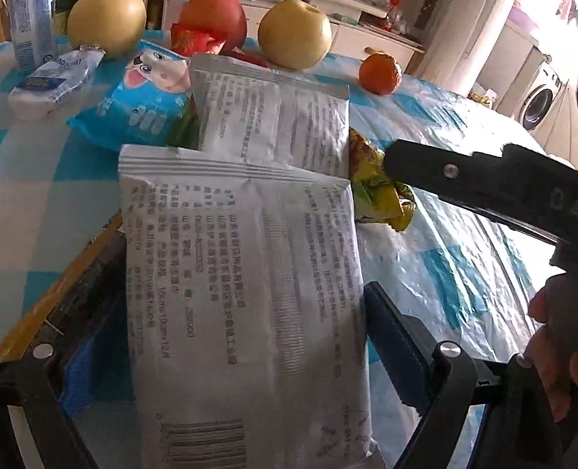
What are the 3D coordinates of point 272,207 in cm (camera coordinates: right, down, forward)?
(-0.6, -1.0, 10.5)

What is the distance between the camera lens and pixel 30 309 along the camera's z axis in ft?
0.299

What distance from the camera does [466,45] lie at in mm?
1225

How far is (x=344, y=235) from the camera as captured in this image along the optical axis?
0.112m

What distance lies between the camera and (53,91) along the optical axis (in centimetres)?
14.1

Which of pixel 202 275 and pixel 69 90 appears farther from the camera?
pixel 69 90

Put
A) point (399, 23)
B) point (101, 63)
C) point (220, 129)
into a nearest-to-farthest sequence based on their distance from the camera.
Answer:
1. point (220, 129)
2. point (101, 63)
3. point (399, 23)

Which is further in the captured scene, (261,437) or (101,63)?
(101,63)

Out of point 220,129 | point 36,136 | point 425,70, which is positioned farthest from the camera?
point 425,70

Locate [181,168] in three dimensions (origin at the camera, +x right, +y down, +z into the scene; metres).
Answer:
(-0.038, -0.023, 0.098)

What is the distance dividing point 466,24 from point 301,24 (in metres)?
1.629

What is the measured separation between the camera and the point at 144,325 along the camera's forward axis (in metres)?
0.076

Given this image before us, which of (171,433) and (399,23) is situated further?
(399,23)

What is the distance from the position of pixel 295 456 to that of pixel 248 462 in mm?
15

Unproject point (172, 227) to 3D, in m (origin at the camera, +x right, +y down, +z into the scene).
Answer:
(-0.036, -0.002, 0.088)

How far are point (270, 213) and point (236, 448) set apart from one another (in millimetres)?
79

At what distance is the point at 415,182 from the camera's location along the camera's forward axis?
11.7 centimetres

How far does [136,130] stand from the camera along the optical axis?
143 mm

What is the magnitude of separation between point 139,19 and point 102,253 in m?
0.247

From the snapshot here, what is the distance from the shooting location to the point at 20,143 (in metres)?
0.131

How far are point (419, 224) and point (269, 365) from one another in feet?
0.528

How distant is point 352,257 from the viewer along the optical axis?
11.1 cm
